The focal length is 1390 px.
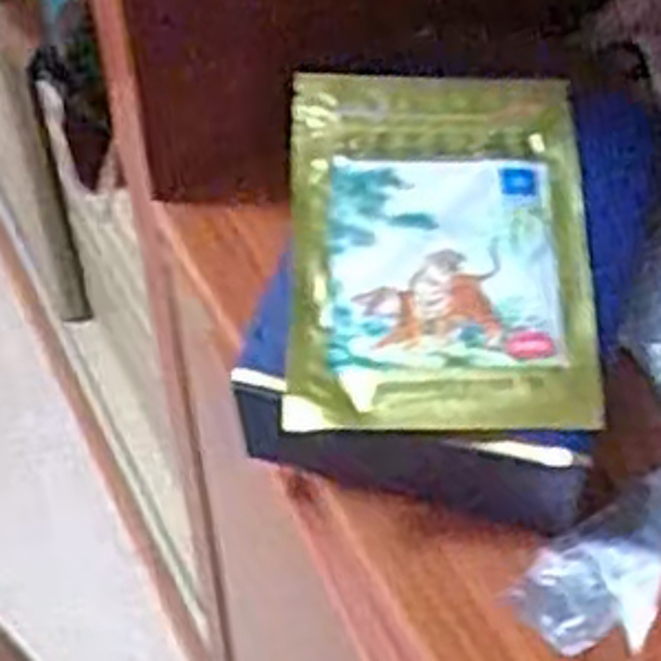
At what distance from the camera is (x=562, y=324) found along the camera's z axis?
0.522 m

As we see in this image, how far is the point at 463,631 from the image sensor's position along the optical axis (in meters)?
0.527

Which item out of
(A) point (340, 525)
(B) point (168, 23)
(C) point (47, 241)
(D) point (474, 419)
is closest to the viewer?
(D) point (474, 419)

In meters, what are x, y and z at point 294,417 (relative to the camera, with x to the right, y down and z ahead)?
(-0.013, 0.031, 0.508)

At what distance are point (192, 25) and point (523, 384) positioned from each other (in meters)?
0.347

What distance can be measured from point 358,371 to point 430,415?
0.033m

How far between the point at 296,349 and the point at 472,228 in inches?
3.47

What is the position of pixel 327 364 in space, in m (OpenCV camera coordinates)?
(-0.001, 0.013, 0.521)

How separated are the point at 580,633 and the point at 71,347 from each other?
112.4 cm

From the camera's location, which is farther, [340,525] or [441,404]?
[340,525]

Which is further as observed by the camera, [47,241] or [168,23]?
[47,241]

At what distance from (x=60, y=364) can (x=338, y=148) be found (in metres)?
1.122

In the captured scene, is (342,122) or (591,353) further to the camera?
(342,122)

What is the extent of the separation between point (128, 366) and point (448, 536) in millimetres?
967

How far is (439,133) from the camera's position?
0.573m

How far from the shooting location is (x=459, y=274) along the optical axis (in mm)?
541

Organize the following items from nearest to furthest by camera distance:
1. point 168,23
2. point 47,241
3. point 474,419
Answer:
1. point 474,419
2. point 168,23
3. point 47,241

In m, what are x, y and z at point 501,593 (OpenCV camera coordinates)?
(0.065, 0.100, 0.530)

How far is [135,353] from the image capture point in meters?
1.457

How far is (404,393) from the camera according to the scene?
51.1cm

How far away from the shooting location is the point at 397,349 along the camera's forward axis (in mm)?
523

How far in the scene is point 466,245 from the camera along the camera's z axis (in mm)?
547

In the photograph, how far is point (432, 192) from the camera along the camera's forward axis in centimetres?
56.1
